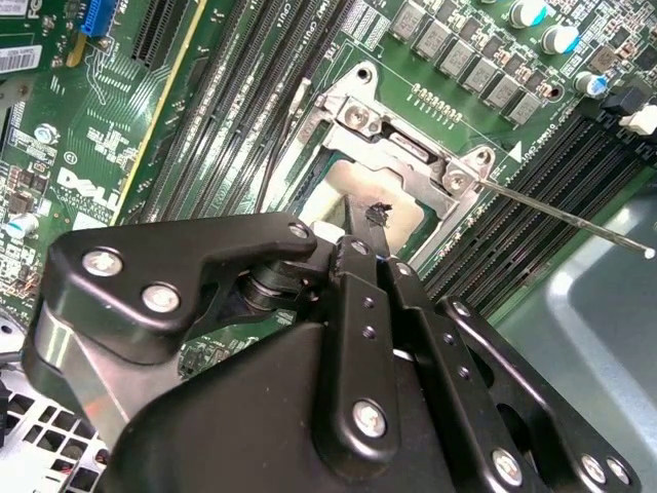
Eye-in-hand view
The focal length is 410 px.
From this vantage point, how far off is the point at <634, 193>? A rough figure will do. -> Roughly 6 in from the viewpoint.
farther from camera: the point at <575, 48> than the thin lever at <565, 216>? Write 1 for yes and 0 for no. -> 1
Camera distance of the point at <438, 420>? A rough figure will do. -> It's roughly 3 in from the lens.
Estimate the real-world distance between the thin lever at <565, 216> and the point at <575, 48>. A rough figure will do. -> Best guess: 3 in.
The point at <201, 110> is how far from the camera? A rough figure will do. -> Estimated at 6 in.
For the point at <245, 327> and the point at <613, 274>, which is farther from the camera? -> My answer is the point at <245, 327>.
